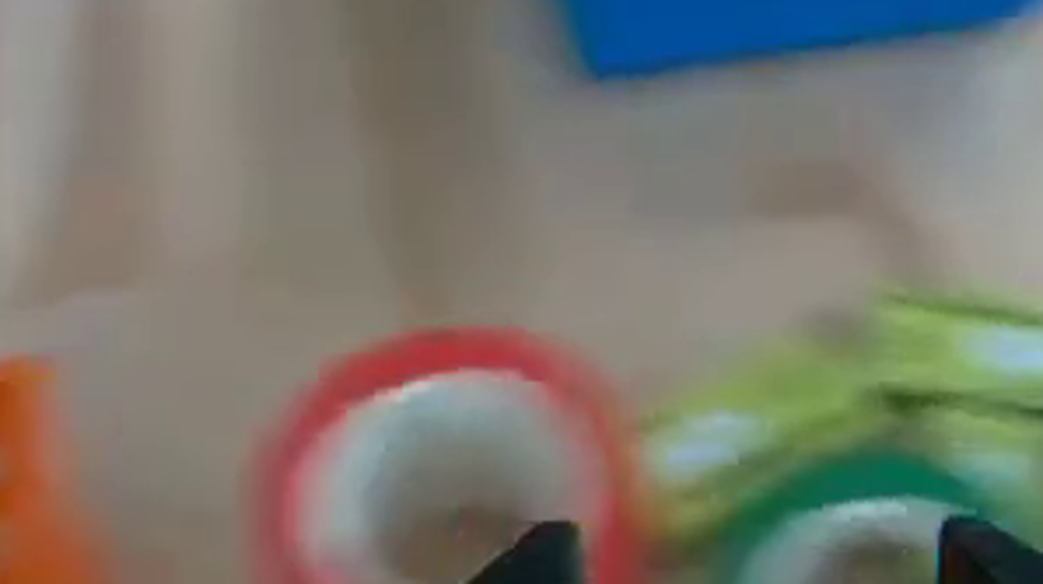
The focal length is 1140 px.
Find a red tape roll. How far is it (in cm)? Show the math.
Location: (460, 417)
Edges: (259, 507), (636, 481)
Size in the image = sqrt((636 - 259)^2 + (507 - 481)^2) = 378 px
Actual size ≈ 6.1 cm
Depth = focal length * actual size / size in the image = 1140 * 6.1 / 378 = 18.4 cm
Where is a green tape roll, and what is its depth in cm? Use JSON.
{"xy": [873, 498], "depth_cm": 22.6}
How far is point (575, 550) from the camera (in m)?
0.099
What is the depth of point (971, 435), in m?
0.235
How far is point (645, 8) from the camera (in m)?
0.272
